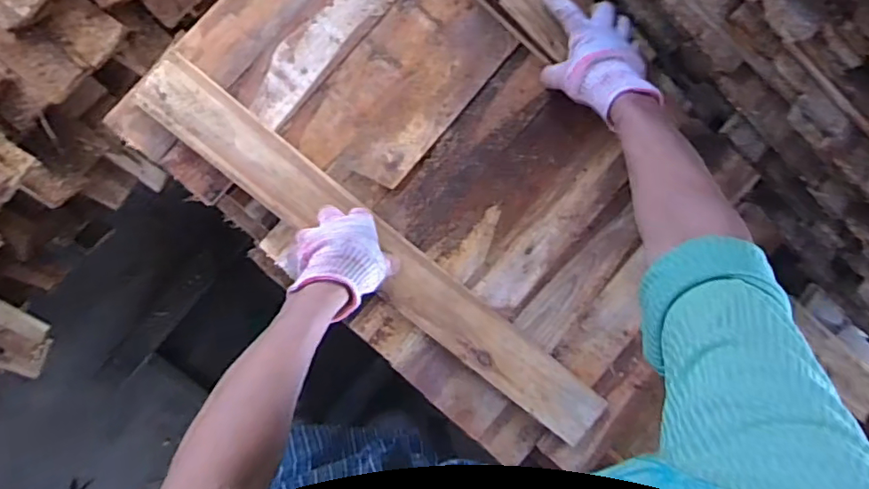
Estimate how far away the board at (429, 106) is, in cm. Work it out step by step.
Endpoints: (485, 11), (349, 169)
Real size ≈ 24.9 cm
Size in pixels = √((485 − 349)² + (169 − 11)²) = 208 px
Focal length ≈ 560 px
Distance from the camera = focal length × real size / size in pixels = 560 × 24.9 / 208 = 67.0 cm
